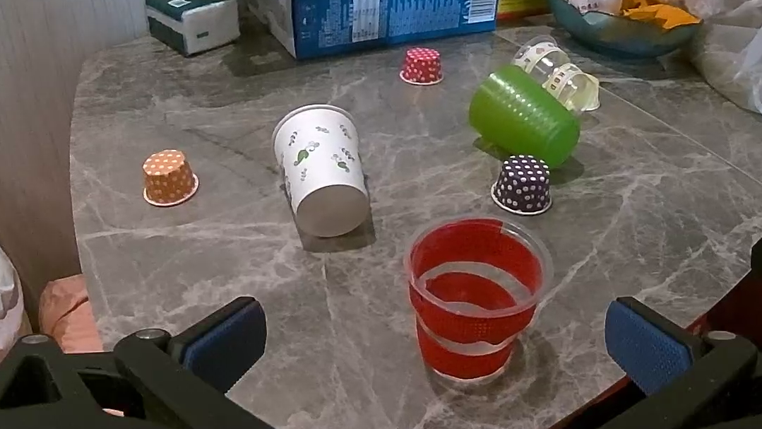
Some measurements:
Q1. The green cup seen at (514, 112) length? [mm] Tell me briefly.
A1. Looks like 98 millimeters.

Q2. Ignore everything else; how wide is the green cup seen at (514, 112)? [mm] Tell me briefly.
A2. Best guess: 61 millimeters.

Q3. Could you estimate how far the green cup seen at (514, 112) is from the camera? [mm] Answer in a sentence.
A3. The green cup seen at (514, 112) sits about 441 millimeters away.

